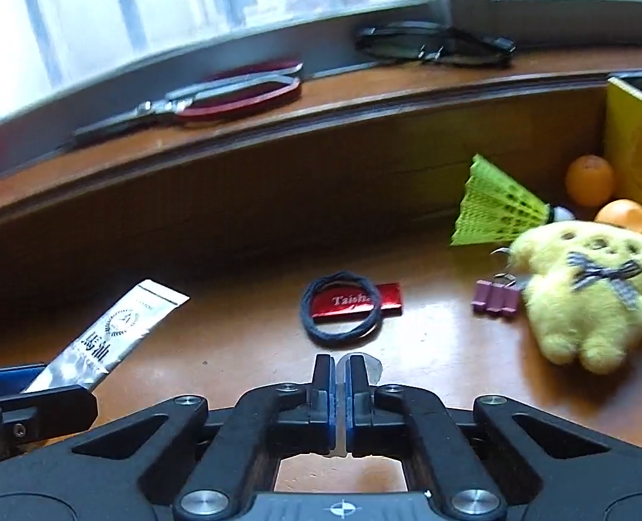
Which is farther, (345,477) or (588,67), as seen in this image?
(588,67)

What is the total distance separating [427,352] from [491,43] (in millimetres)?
252

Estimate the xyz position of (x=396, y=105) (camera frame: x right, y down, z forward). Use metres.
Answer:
(0.051, -0.106, 0.300)

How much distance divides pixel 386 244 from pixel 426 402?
243 mm

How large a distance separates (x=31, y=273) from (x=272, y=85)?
258mm

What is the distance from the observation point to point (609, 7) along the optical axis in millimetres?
347

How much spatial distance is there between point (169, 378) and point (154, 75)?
299mm

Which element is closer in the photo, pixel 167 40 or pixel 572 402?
pixel 572 402

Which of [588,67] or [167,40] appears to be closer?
[588,67]

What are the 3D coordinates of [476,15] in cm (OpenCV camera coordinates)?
(13.8, -22.1, 35.5)

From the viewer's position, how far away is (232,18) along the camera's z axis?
1.547 feet

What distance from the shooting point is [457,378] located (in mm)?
229

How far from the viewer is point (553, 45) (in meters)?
0.370

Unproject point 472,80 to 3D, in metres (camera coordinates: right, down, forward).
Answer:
(0.111, -0.132, 0.307)

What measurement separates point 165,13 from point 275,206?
1.052 ft

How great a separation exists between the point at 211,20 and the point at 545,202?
40.7 centimetres

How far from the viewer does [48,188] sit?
0.311 m

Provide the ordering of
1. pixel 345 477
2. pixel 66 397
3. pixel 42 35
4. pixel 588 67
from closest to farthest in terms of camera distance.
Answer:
1. pixel 66 397
2. pixel 345 477
3. pixel 588 67
4. pixel 42 35

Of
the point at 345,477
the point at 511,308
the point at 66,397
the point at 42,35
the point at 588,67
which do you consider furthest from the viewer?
the point at 42,35

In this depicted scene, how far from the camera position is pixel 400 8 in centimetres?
38.4

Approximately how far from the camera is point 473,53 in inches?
13.51

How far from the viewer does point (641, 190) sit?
278 mm

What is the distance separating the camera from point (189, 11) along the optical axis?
46.3cm
